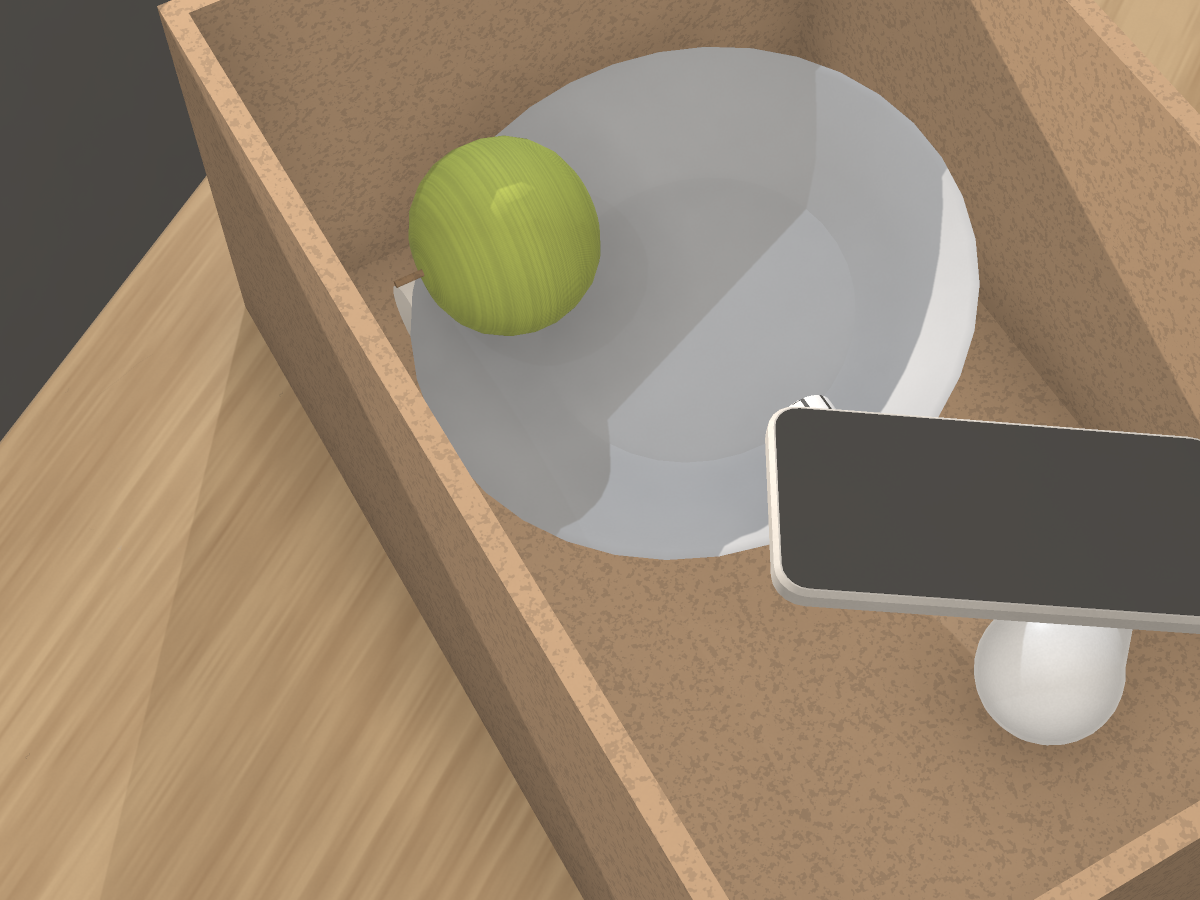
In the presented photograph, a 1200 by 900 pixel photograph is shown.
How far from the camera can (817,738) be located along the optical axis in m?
0.658

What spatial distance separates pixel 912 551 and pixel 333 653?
227mm

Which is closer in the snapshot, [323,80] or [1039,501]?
[1039,501]

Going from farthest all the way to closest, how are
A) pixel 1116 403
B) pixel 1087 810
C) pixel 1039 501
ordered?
pixel 1116 403 > pixel 1087 810 > pixel 1039 501

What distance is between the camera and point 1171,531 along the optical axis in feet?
1.867

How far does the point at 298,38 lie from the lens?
0.637m

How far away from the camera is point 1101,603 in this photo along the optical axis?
0.551m

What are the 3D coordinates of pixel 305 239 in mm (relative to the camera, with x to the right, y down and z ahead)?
(-87, -62, 559)

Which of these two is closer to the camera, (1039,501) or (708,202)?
(1039,501)

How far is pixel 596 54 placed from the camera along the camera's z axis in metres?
0.727

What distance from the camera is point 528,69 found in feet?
2.340

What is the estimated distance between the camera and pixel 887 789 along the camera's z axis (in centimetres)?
64.9

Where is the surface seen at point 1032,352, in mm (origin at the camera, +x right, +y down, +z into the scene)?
(166, -37, 728)

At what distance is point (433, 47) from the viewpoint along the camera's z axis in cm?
67.6

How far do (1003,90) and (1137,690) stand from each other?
0.215m

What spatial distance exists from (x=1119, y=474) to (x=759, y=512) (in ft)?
0.372

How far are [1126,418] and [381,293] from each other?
28.9 cm

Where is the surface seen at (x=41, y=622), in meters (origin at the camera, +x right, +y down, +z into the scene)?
(-0.201, 0.062, 0.684)

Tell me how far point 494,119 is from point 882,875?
1.031 ft

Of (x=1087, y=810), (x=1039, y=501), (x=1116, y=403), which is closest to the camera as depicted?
(x=1039, y=501)

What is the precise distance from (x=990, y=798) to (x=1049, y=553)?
12.4 cm

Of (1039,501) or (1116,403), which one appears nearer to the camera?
(1039,501)

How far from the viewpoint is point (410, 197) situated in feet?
2.421
